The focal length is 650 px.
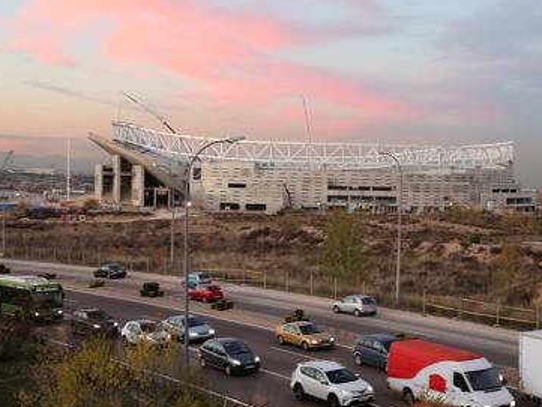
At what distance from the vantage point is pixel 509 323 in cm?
3422

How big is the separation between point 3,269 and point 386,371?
1599 inches

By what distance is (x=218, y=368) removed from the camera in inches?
1053

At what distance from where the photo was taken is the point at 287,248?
7766 centimetres

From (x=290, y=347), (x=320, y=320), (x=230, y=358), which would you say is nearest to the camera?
(x=230, y=358)

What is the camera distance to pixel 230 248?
79802 mm

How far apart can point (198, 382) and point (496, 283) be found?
3227cm

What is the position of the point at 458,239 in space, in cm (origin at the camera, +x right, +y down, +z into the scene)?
(2297, 445, 7799)

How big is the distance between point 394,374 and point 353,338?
30.8 ft

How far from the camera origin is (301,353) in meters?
29.6

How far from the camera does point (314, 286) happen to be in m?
48.0

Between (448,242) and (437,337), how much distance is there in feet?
142

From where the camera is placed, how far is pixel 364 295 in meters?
40.7

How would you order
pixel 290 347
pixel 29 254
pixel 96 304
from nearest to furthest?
pixel 290 347 → pixel 96 304 → pixel 29 254

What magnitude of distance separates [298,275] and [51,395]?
42586 mm

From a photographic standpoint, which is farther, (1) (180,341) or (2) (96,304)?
(2) (96,304)

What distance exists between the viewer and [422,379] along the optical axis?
69.3ft

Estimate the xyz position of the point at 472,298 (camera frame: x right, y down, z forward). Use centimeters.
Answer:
(1380, 651, 4368)

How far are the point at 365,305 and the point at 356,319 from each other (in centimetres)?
124

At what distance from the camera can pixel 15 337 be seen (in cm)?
2751

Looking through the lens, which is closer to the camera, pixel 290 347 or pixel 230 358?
pixel 230 358

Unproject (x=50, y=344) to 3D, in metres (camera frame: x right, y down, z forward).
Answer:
(-9.71, 6.25, 29.72)

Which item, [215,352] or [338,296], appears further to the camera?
[338,296]
